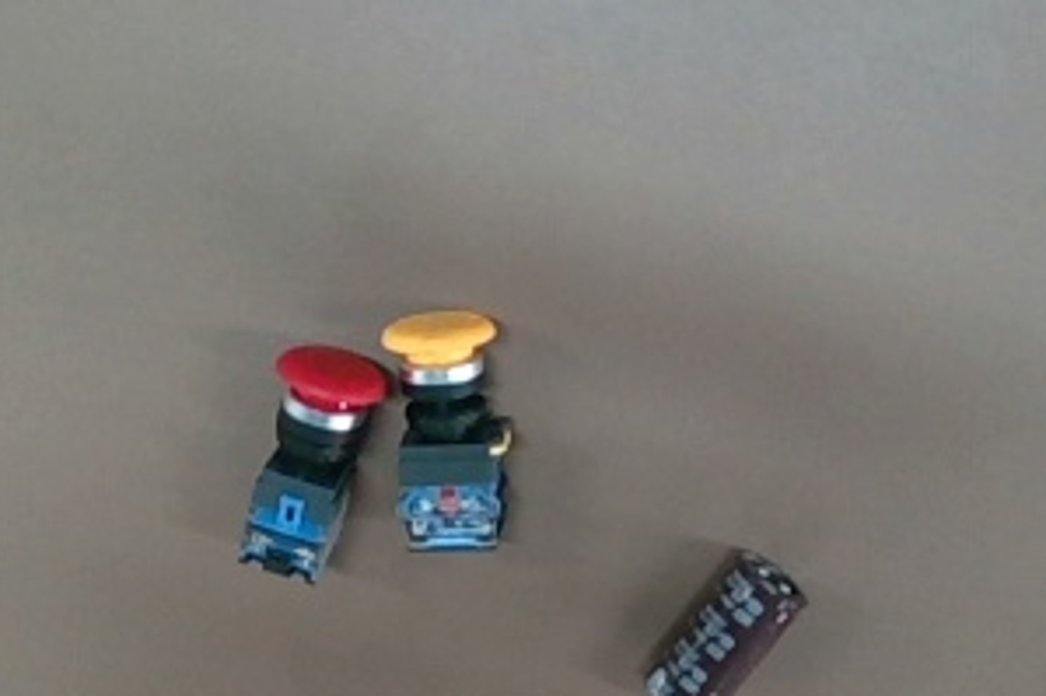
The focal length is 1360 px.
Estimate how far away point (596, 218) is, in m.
0.461
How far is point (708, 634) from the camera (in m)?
0.486
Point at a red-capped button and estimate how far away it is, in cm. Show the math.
Pixel: (327, 375)
Edge pixels: (281, 379), (390, 379)
Size in the image = 390 - 281 = 109 px
Actual size ~ 3.7 cm
Distance = focal length * actual size / size in the image = 1360 * 3.7 / 109 = 46.2 cm
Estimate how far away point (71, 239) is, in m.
0.480
